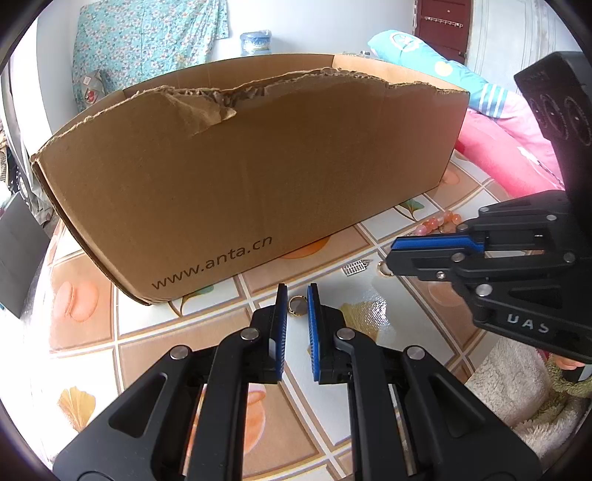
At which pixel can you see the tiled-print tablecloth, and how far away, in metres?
(161, 336), 0.107 metres

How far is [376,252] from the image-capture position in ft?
0.504

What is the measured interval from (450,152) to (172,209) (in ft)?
0.779

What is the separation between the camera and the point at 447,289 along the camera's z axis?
0.131m

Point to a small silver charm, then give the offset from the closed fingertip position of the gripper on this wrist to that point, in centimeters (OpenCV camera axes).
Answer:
(355,267), offset (3.8, -1.4, 1.5)

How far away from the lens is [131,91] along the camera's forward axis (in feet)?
0.543

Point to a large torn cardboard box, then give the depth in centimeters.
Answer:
(240,178), 9.3 centimeters

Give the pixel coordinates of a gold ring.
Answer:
(298, 306)

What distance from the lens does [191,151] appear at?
73 millimetres

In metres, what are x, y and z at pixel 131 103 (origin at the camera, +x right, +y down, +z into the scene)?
(-0.052, -0.041, 0.048)

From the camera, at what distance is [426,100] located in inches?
4.38

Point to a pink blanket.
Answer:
(511, 148)

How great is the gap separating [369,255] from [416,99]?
10.9 centimetres

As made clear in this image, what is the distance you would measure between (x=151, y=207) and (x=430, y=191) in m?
0.240

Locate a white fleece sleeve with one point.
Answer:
[511,385]

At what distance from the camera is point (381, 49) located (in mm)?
565

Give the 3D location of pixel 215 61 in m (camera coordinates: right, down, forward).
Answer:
(-0.099, -0.209, 0.200)

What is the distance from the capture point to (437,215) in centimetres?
18.3

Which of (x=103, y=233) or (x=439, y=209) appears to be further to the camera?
(x=439, y=209)

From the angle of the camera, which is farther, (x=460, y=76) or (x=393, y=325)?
(x=460, y=76)

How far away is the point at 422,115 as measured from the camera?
0.121 metres

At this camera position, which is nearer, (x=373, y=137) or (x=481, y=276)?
(x=481, y=276)

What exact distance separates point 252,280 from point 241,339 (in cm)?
6.6
